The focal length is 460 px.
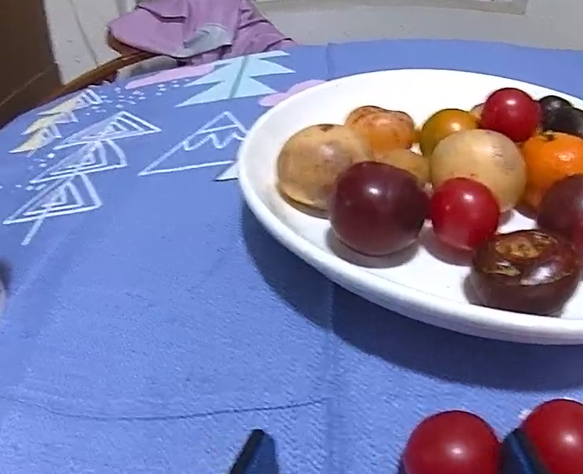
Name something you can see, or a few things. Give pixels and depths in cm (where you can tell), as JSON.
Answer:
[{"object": "white plate", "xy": [445, 297]}, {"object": "bench", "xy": [111, 356], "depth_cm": 17.1}]

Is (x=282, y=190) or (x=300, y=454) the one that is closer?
(x=300, y=454)

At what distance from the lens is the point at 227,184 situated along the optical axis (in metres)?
0.266

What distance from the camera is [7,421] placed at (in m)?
0.150

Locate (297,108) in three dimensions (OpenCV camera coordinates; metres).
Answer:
(0.001, -0.077, 0.266)

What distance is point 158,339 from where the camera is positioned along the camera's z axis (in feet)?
0.575

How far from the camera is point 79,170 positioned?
321 millimetres

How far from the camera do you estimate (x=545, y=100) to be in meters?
0.242

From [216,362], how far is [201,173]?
0.149m

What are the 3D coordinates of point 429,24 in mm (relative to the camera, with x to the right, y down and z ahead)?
(361, -633, 1192)

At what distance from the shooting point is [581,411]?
95 mm

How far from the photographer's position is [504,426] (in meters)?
0.126

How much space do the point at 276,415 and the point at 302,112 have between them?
18.2 cm

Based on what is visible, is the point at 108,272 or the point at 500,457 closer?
the point at 500,457

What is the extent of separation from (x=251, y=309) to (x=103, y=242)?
108 millimetres

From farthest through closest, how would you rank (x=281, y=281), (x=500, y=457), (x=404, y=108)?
(x=404, y=108) → (x=281, y=281) → (x=500, y=457)

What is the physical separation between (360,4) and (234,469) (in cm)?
130.9

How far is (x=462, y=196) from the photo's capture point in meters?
0.169
